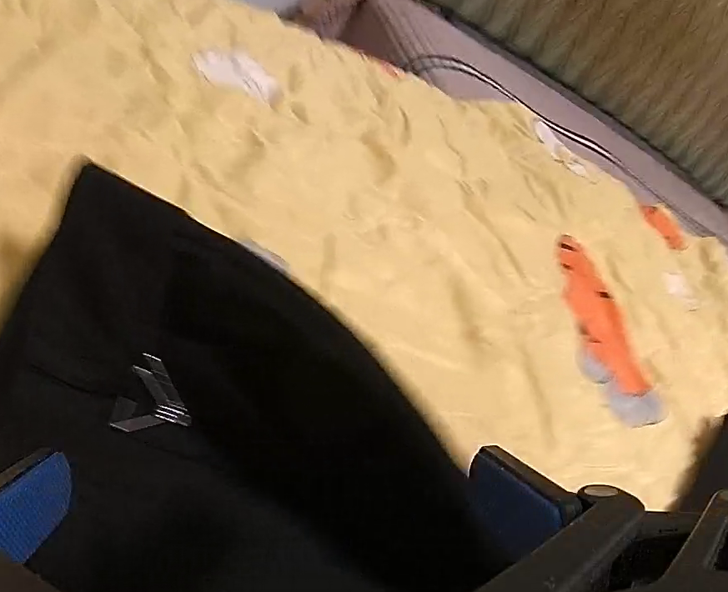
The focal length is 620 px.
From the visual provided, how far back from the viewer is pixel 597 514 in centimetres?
9.1

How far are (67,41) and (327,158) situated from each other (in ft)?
0.657

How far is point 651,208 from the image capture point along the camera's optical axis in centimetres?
92.8

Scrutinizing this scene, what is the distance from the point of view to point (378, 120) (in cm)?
52.8

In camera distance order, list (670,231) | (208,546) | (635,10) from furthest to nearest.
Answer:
(635,10), (670,231), (208,546)

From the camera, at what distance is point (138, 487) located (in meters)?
0.199

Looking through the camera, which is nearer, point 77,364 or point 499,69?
point 77,364

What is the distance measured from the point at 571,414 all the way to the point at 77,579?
0.333 metres

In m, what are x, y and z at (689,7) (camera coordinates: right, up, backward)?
(0.832, 0.704, -1.280)

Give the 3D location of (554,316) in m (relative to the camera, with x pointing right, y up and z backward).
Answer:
(0.152, -0.016, -0.480)

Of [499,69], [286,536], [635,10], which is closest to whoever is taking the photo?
[286,536]

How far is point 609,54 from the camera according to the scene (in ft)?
4.452

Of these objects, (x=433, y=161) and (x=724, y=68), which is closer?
(x=433, y=161)

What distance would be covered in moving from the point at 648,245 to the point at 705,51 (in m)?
1.008

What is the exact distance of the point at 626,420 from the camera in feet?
1.460

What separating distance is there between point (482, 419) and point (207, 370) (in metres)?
0.180

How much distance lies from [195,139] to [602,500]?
333mm

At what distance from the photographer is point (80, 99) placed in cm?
33.1

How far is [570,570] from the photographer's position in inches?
2.96

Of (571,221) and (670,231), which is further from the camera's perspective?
(670,231)

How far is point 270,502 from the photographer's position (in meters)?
0.228

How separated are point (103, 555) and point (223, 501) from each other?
0.171 ft

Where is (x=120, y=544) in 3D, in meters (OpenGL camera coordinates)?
(-0.078, -0.082, -0.183)
